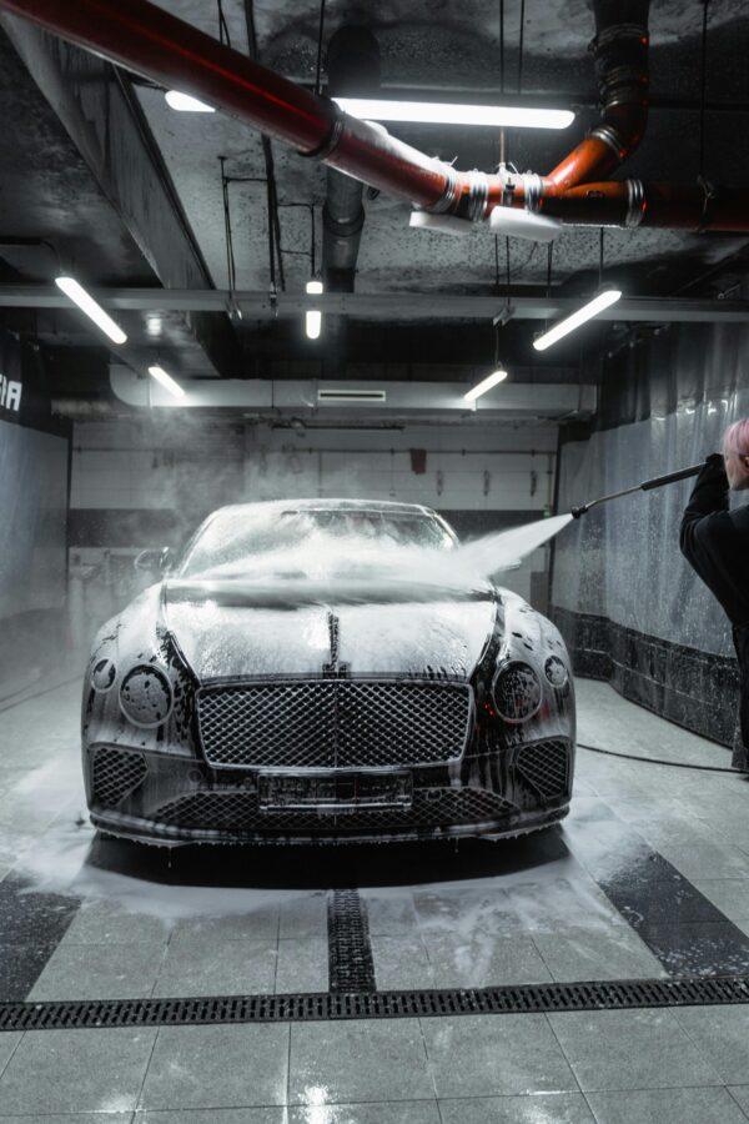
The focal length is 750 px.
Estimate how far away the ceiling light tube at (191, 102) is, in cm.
338.1
